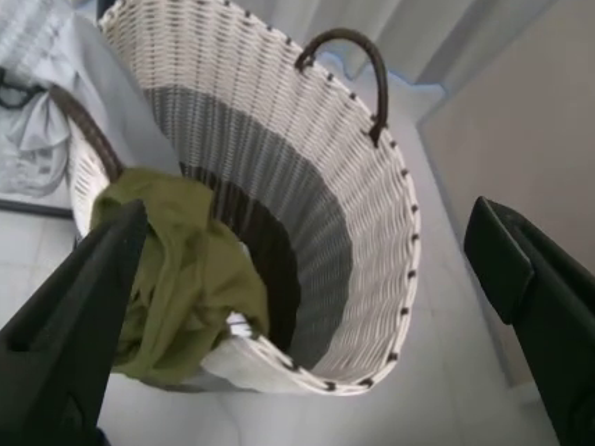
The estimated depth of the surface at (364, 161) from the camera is 22 inches.
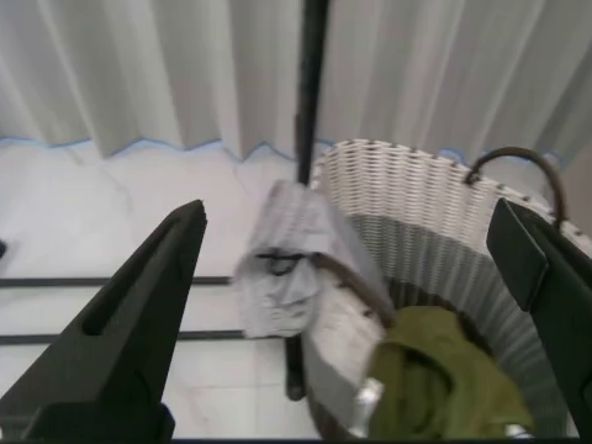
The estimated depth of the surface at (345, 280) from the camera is 16 inches.
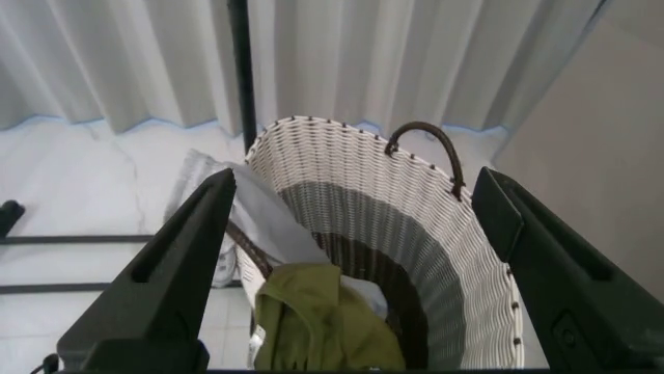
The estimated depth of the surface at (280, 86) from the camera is 46 inches.
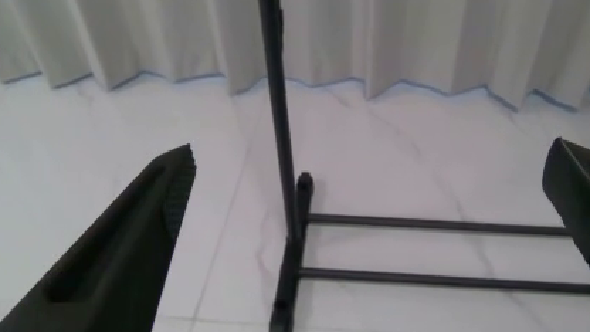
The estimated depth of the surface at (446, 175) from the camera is 43 inches.
